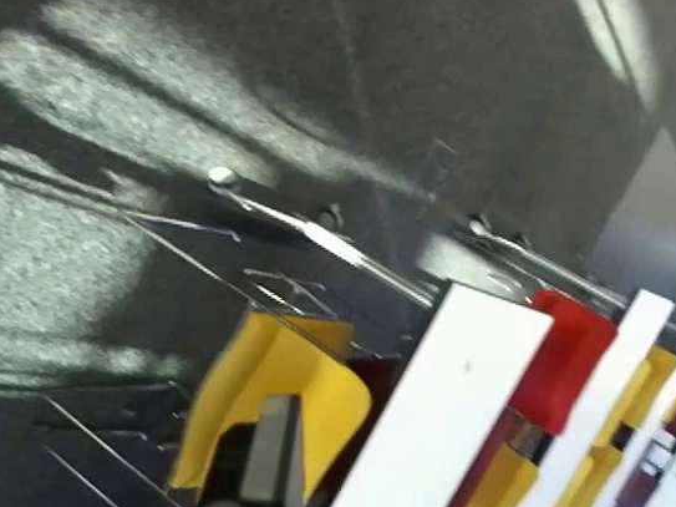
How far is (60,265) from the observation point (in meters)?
1.876

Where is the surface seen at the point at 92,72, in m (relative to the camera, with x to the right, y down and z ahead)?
(-0.478, -0.349, 1.714)

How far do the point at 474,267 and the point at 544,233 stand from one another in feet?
2.096

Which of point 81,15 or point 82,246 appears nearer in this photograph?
point 81,15

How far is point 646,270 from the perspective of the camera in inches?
242.48

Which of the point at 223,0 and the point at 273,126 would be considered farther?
the point at 273,126

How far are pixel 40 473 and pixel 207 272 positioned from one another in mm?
661

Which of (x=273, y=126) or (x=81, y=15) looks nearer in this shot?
(x=81, y=15)

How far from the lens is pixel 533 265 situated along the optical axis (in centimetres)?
428.8

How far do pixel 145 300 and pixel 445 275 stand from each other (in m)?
1.610

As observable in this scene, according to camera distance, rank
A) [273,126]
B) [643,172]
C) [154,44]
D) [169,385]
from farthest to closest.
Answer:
[643,172], [169,385], [273,126], [154,44]

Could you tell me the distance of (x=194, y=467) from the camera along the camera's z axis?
1.765 metres

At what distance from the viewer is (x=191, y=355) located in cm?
239.1

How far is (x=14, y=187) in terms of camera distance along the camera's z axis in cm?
169.2

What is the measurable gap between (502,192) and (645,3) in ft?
3.612

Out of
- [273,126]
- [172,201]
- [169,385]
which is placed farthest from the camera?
[169,385]

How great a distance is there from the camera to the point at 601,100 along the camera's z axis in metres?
3.893

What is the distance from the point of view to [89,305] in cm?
198.7

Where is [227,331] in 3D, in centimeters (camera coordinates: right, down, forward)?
(-31.9, 23.0, 246.9)

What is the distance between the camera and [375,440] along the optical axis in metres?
1.670

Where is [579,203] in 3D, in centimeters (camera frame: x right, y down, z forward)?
(122.3, -24.7, 430.5)

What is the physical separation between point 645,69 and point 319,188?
2.357 meters

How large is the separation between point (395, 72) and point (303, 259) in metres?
0.613
